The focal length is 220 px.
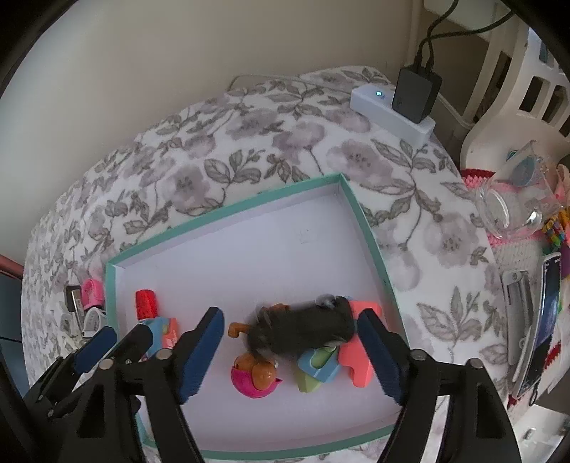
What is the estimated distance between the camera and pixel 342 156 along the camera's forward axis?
0.227 m

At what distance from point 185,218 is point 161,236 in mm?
42

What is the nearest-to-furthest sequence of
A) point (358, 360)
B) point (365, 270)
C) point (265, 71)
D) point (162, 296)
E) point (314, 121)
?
1. point (358, 360)
2. point (365, 270)
3. point (162, 296)
4. point (314, 121)
5. point (265, 71)

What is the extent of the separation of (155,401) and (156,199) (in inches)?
10.79

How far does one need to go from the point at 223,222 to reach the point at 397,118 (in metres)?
0.236

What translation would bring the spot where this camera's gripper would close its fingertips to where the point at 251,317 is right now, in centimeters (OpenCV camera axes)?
(-3.4, 2.3, 5.8)

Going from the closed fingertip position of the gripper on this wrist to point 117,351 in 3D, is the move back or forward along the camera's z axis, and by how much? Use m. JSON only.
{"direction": "back", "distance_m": 0.036}

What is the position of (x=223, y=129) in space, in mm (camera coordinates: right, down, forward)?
(-95, -176, 272)

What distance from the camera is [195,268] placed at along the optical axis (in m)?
0.210

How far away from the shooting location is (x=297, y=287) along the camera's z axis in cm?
19.0

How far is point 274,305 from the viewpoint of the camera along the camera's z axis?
0.186m

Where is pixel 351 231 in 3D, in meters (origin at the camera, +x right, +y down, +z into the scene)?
(0.058, -0.018, 0.197)

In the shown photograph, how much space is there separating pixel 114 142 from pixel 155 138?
17.0cm

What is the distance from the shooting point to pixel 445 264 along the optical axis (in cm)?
17.5

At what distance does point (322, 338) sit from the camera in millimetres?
117

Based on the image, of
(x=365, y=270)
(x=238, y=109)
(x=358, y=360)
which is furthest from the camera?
(x=238, y=109)

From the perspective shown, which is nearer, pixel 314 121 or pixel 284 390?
pixel 284 390

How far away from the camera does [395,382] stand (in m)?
0.060

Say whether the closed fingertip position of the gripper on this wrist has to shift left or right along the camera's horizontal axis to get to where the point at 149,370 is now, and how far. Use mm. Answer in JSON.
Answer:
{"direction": "left", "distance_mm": 51}

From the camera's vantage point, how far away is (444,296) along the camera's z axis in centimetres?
16.6

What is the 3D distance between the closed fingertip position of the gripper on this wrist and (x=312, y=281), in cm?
6.3

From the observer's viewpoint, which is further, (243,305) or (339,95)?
(339,95)

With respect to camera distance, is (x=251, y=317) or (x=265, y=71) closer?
(x=251, y=317)

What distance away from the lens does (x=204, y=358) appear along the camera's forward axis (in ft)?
0.263

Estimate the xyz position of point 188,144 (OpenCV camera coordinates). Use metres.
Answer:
(-0.151, -0.160, 0.276)

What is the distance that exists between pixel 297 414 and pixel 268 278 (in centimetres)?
12.8

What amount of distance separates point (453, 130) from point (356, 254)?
298 mm
